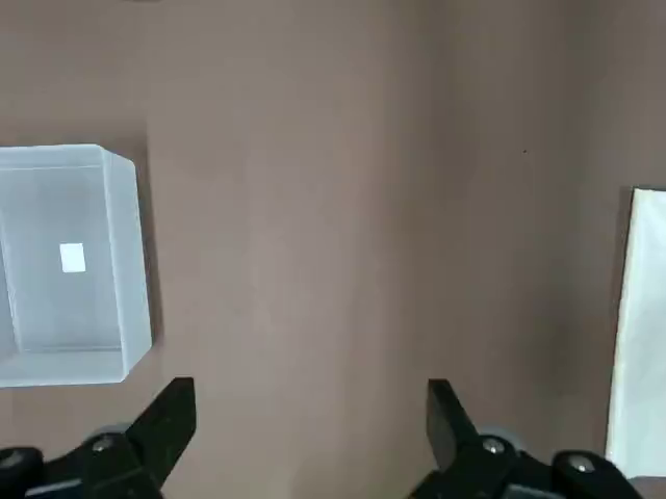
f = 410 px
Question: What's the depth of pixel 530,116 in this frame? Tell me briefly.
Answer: Roughly 605 mm.

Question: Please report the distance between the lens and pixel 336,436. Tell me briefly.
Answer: Around 669 mm.

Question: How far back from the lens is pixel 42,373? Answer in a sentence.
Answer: The depth is 575 mm.

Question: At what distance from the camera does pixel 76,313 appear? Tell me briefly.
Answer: About 642 mm.

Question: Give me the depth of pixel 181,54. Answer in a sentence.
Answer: Its depth is about 594 mm.

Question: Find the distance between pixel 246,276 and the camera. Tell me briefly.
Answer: Approximately 636 mm.

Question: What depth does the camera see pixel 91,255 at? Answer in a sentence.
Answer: That's 630 mm.

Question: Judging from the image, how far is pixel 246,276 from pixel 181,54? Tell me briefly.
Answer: roughly 345 mm

